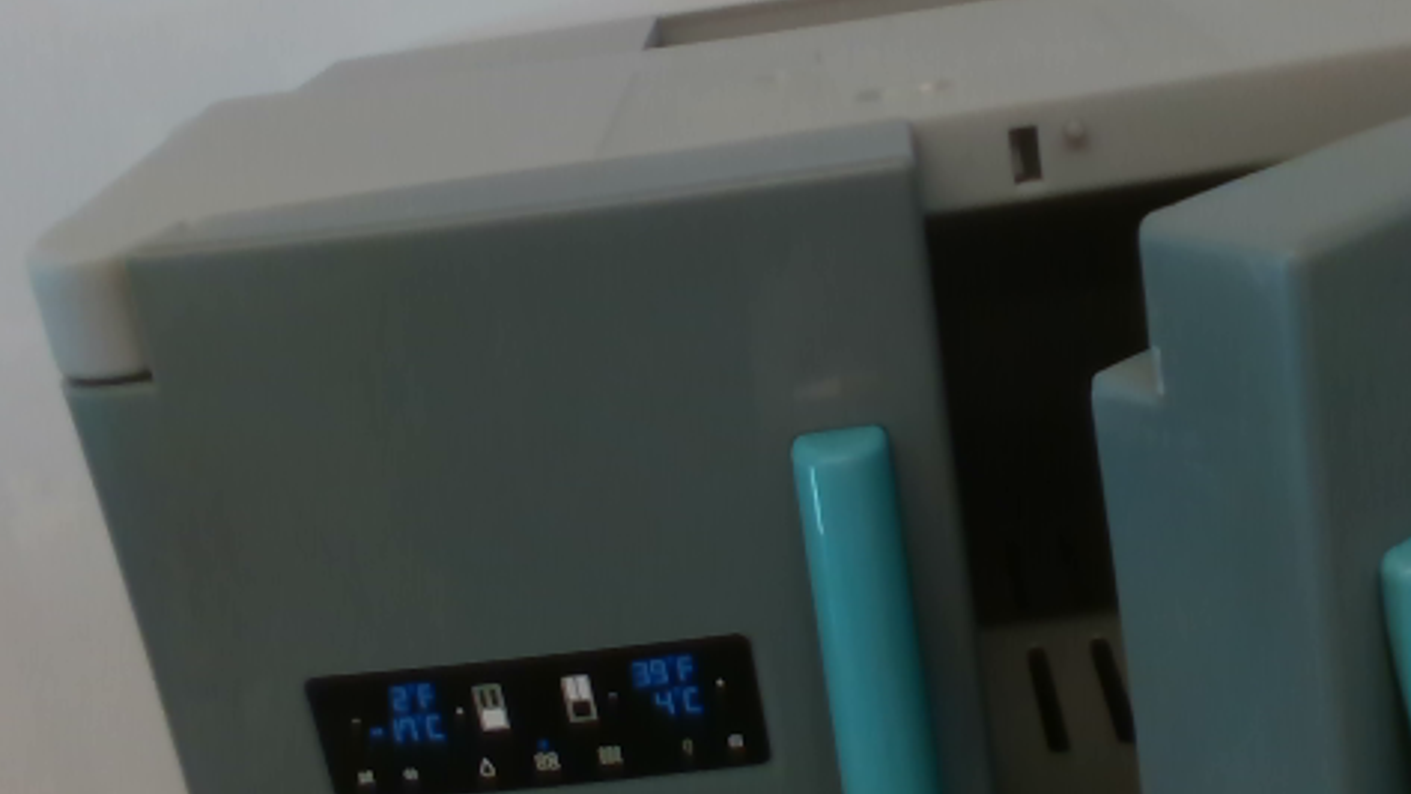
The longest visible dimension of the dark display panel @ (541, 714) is 79 millimeters.
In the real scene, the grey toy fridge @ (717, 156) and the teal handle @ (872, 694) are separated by 96 millimeters, point to point.
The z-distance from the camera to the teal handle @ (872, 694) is 312 millimeters.
